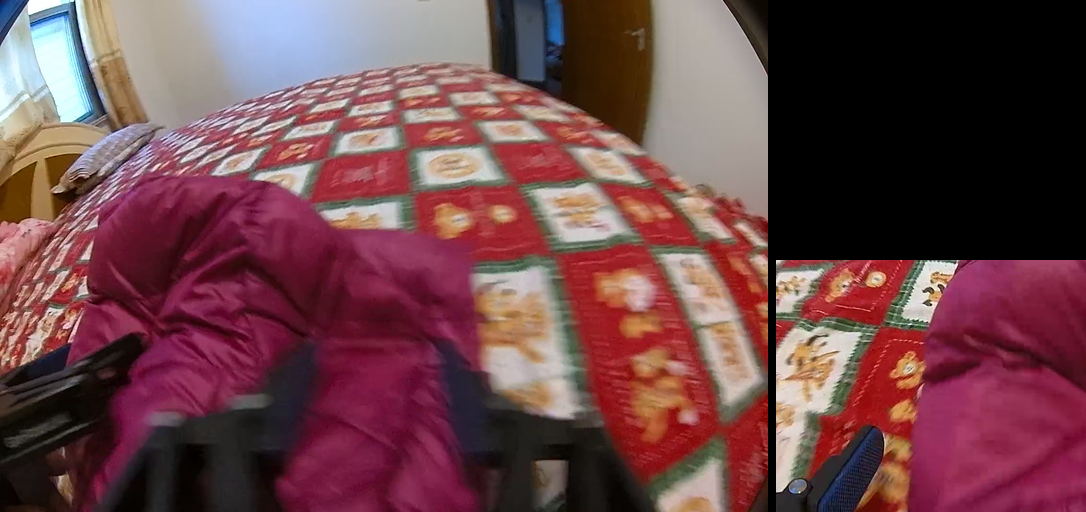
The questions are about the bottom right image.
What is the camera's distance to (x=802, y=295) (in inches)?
9.85

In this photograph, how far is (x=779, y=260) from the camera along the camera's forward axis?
0.992 feet

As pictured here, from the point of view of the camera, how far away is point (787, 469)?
155 millimetres

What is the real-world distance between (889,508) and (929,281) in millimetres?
181

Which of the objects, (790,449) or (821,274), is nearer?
(790,449)

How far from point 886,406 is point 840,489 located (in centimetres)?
9.1

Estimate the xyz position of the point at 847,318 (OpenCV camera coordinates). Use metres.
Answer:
(-0.071, -0.052, 0.219)

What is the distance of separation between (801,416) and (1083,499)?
16.8cm

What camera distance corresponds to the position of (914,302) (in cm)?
22.0

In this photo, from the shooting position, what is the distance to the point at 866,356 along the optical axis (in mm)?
196

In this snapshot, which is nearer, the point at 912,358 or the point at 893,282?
the point at 912,358

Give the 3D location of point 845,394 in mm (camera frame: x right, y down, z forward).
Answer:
(-58, 7, 180)

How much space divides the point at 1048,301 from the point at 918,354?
4.32 inches

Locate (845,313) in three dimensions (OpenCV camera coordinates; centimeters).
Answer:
(-7.5, -5.8, 22.3)

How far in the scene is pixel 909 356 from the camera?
191mm

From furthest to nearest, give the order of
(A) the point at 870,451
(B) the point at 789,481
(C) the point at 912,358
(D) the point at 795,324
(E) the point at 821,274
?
1. (E) the point at 821,274
2. (D) the point at 795,324
3. (C) the point at 912,358
4. (B) the point at 789,481
5. (A) the point at 870,451

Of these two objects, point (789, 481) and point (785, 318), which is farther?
point (785, 318)

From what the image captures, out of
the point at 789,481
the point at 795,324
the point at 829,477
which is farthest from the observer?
the point at 795,324

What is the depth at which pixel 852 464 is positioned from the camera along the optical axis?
0.309 feet

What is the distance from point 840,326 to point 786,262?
6.85 inches

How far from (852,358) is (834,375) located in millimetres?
19

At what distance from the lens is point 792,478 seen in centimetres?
15.1

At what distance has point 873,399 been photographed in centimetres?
17.5
